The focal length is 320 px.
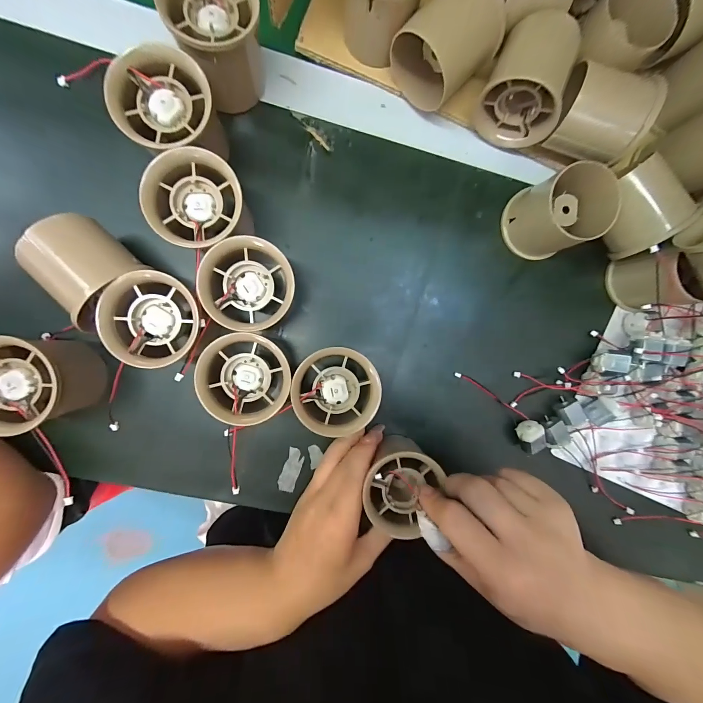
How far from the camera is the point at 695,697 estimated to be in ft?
0.605

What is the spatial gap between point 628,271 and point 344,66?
272mm

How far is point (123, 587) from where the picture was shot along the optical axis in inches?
9.39

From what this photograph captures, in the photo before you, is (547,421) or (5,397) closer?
(5,397)

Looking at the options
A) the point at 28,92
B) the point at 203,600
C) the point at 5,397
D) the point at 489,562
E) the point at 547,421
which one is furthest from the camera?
the point at 28,92

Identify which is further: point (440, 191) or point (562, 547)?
point (440, 191)

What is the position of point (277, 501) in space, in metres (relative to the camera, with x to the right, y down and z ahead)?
(-0.058, 0.117, 0.250)

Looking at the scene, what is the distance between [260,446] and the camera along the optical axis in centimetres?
25.0

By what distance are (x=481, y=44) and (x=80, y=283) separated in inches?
11.47

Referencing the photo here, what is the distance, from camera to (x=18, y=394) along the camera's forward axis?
7.35 inches

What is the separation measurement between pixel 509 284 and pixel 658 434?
0.607 feet

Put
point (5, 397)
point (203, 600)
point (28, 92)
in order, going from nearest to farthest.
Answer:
point (5, 397) → point (203, 600) → point (28, 92)

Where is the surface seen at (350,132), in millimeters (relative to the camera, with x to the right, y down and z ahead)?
(-1, -164, 240)

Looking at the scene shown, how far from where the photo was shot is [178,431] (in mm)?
286

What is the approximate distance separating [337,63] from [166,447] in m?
0.337

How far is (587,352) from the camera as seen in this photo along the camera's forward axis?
0.270 metres

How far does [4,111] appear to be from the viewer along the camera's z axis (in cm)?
29.3

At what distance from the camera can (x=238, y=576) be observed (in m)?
0.223

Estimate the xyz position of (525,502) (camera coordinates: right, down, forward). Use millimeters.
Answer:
(91, 79, 168)

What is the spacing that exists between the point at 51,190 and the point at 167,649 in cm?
44.3

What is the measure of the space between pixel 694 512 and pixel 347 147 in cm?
41.6

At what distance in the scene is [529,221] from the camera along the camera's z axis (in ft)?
0.791
